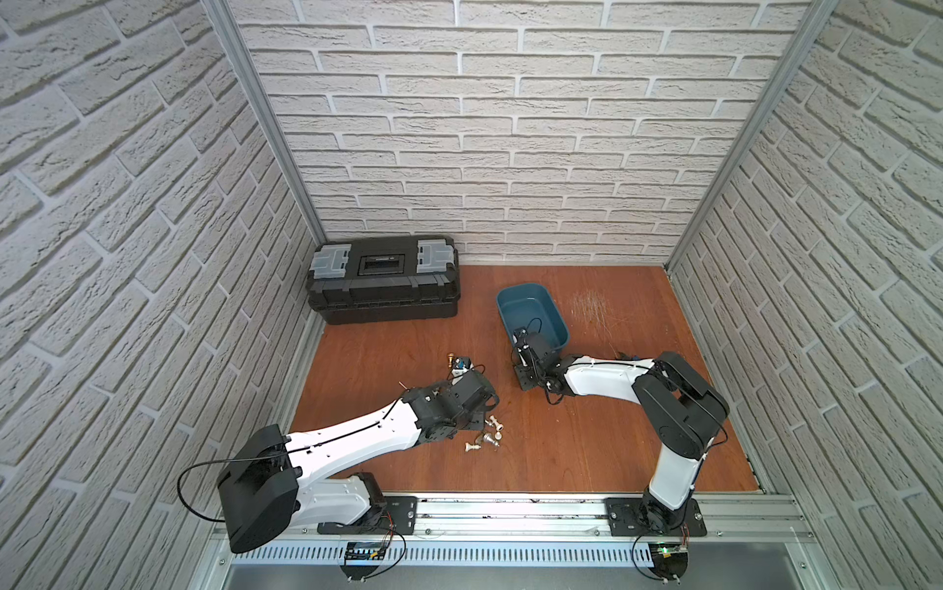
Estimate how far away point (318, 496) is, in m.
0.53
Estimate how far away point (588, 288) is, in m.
1.17
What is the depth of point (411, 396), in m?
0.58
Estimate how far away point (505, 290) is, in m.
1.07
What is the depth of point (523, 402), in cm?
92.0
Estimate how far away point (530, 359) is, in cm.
77.5
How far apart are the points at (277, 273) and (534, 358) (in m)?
0.71
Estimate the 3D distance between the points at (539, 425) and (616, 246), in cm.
67.3
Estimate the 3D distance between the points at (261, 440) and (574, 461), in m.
0.66
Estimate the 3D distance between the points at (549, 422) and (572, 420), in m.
0.06
